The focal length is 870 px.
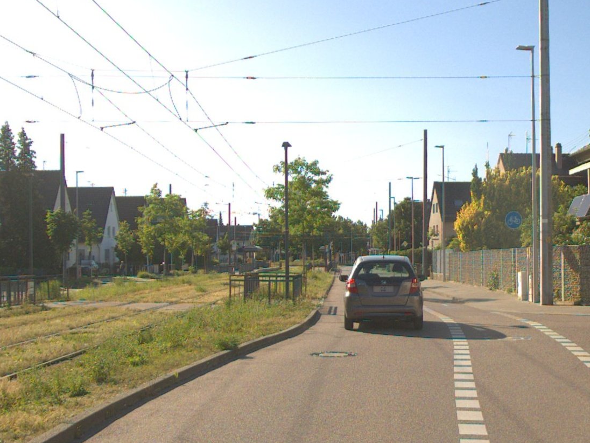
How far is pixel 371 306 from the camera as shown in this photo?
56.2 ft

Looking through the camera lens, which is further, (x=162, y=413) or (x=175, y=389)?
(x=175, y=389)

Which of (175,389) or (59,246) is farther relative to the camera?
(59,246)

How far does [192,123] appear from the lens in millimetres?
29596

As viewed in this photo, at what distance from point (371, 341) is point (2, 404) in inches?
318

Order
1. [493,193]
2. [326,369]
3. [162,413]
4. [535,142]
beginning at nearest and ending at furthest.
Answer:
[162,413] < [326,369] < [535,142] < [493,193]

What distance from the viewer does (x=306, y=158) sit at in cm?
4237

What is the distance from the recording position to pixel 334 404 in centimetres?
904

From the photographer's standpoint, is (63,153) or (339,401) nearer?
(339,401)

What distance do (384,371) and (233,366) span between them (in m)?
2.18

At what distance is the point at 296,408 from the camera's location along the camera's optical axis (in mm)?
8827

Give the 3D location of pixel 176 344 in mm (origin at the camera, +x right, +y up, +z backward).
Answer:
(-1910, -1905, -14305)

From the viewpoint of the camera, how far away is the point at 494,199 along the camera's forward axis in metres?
53.8

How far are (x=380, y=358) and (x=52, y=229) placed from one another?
48.9 metres

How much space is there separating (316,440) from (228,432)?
0.83 m

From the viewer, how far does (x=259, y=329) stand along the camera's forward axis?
1695 cm

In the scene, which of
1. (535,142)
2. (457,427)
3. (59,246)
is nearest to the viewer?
(457,427)

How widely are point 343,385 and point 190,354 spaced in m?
2.99

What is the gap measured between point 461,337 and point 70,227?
46.7 meters

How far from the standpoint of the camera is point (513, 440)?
23.8ft

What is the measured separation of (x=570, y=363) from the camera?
12.2 metres

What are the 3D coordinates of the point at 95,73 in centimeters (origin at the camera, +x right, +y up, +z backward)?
(-655, 466, -2974)

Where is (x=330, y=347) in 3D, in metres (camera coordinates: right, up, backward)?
(0.59, -2.02, -14.59)
